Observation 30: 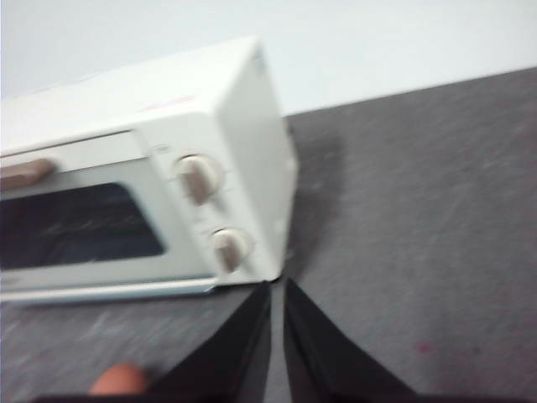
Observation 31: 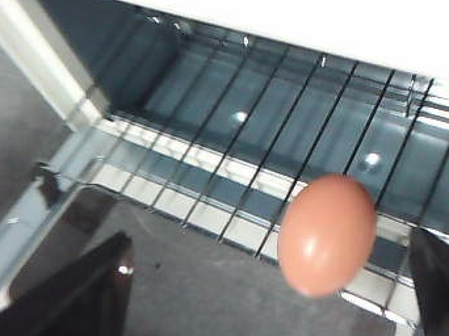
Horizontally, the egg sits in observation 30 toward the left.
